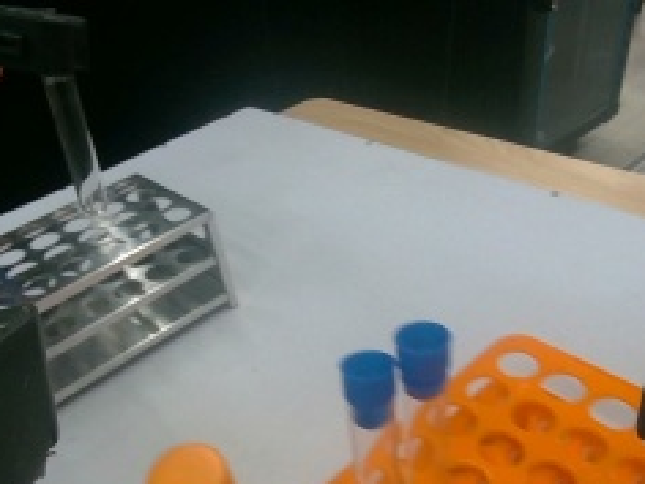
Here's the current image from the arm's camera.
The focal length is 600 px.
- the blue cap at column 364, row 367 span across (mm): 14
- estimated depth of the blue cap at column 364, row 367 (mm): 170
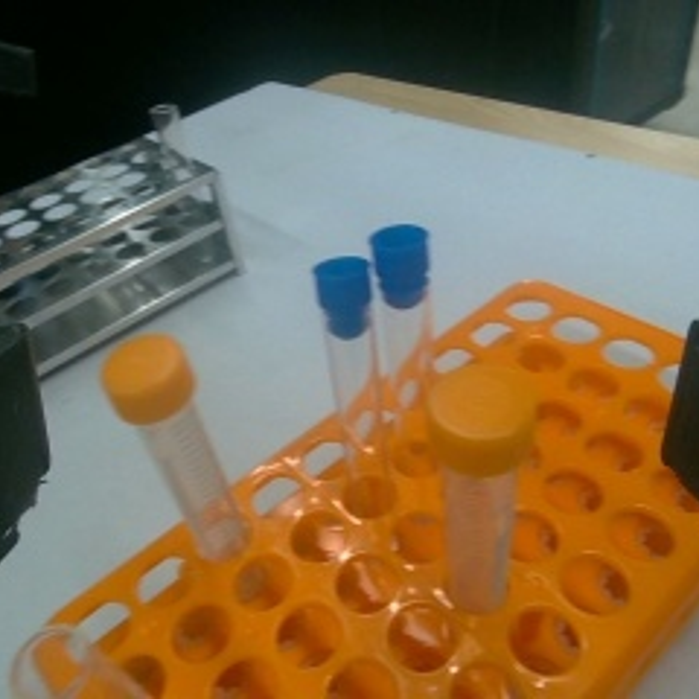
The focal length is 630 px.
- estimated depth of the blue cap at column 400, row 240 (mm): 170
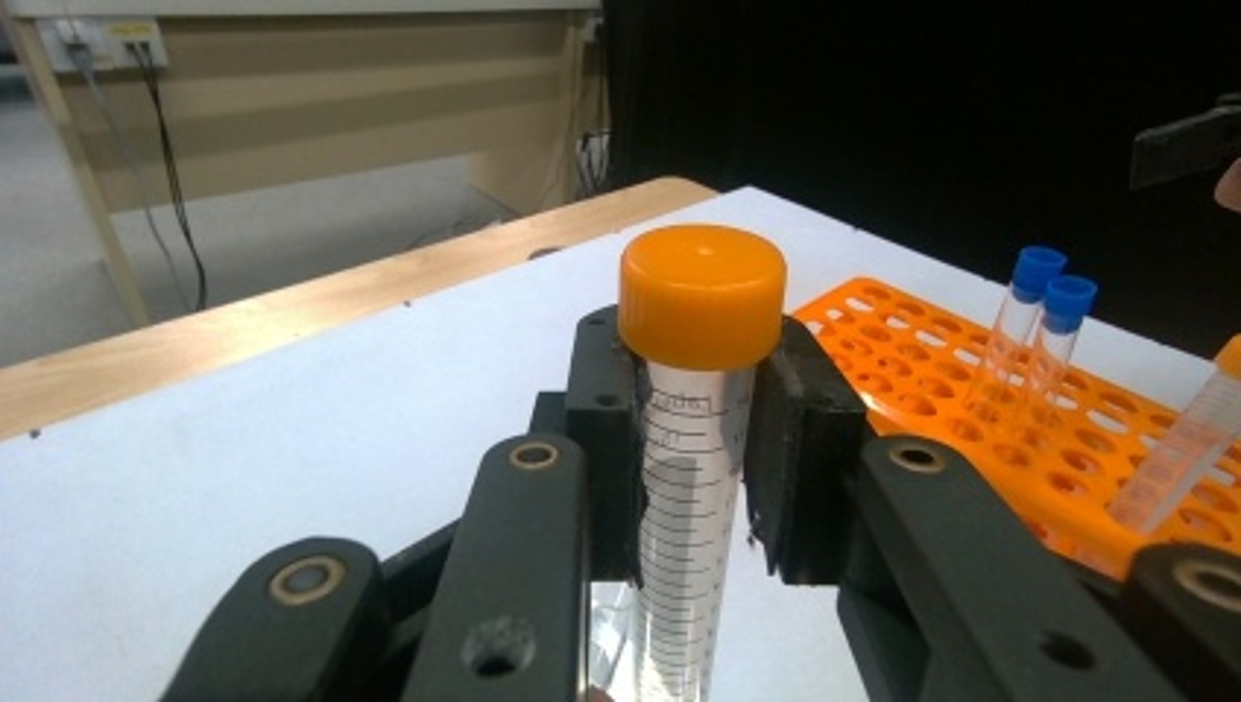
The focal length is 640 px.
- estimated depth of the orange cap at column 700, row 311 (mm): 85
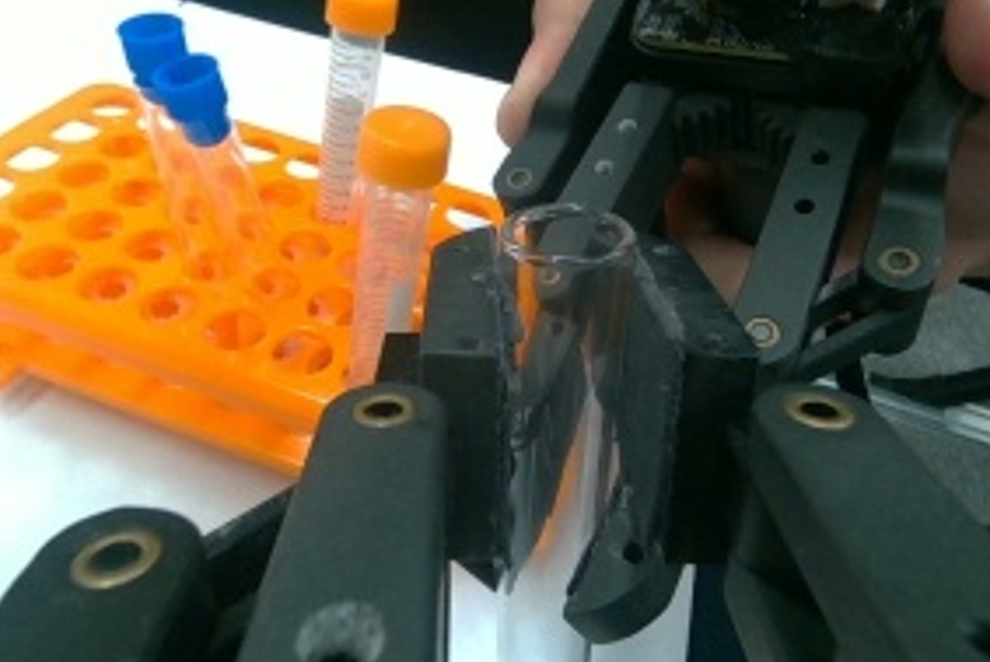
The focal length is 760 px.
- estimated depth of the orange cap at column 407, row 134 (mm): 168
